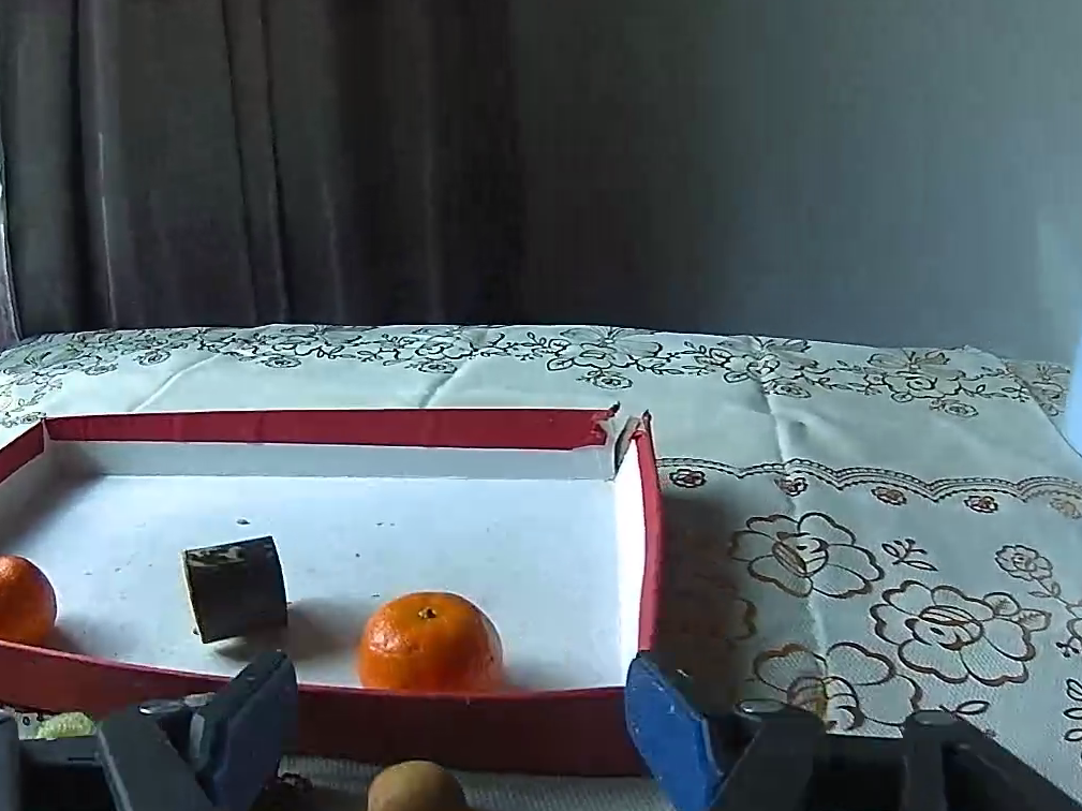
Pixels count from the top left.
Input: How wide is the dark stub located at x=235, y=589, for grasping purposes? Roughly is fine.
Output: Probably around 3 centimetres.
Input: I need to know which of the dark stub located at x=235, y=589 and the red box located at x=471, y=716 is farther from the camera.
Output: The dark stub lies farther out.
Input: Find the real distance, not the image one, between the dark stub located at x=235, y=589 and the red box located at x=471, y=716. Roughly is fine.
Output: Roughly 11 centimetres in a straight line.
